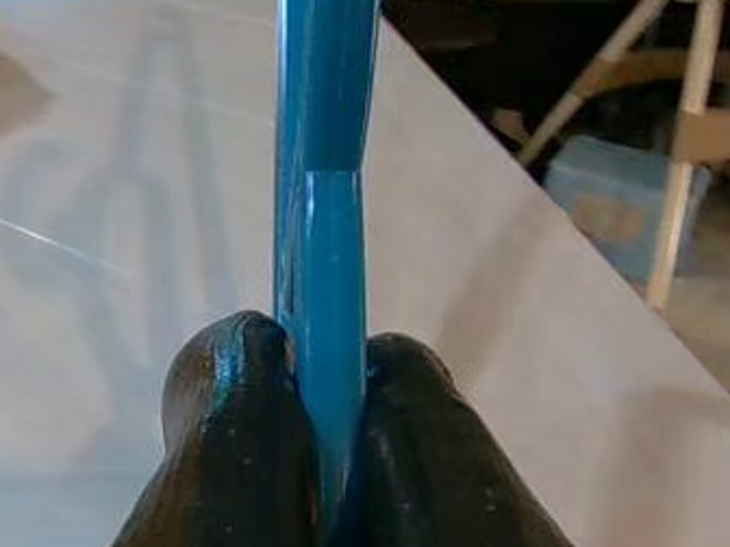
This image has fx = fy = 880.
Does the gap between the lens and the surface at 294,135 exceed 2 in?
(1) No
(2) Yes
2
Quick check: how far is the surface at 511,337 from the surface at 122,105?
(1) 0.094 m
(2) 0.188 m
2
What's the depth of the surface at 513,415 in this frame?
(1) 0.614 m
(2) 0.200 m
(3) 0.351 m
2
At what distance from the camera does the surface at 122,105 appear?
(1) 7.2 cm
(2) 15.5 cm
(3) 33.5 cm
3
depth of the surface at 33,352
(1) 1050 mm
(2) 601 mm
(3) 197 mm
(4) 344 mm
3
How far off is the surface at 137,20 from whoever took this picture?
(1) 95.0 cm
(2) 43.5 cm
2
